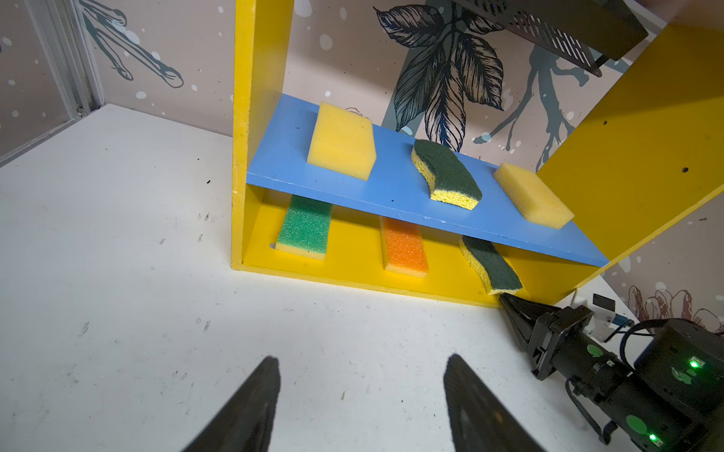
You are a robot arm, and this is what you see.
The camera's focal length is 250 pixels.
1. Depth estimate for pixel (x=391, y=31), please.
Roughly 46.2 cm.
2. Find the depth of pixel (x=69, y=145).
Estimated at 36.7 cm.
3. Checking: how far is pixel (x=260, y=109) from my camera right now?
Somewhere near 23.7 cm.
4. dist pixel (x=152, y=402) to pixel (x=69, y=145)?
I'd say 37.7 cm.
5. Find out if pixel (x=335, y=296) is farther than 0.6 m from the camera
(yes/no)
no
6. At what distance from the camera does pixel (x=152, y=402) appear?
I'd estimate 21.6 cm.
